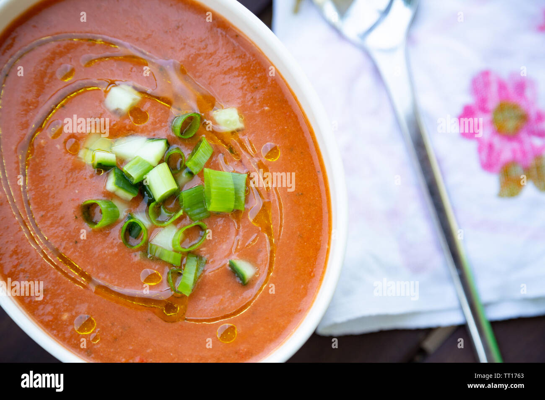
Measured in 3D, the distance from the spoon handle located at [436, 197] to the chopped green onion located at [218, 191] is 3 in.
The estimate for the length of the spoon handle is 5 in.
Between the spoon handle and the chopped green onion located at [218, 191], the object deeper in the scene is the spoon handle.
